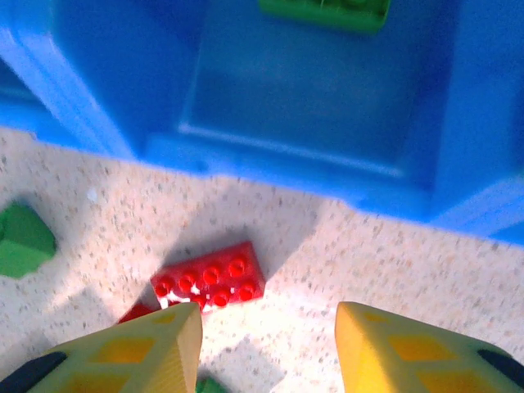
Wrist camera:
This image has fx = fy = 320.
> If the arm must approach the red brick at pixel <210, 279> from the side without crossing over the green brick at pixel <323, 12> in the image, should it come from the left or right?
left
> Which way would you flick the red brick at pixel <210, 279>, left or right from the camera's view, to widen its gap to the green brick at pixel <323, 12>?
left
